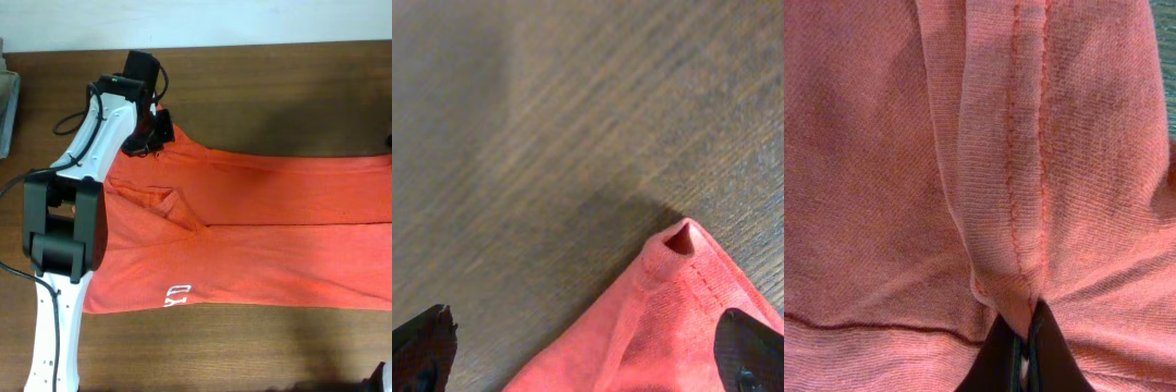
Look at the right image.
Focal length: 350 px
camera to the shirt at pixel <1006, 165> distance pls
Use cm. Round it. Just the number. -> 8
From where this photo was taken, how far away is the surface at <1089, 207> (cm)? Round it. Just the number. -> 8
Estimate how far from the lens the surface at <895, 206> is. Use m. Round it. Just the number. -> 0.09
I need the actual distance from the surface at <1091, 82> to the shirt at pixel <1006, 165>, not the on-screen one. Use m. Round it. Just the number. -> 0.03
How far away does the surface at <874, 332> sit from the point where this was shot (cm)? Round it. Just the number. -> 10
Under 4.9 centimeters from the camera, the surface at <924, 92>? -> No
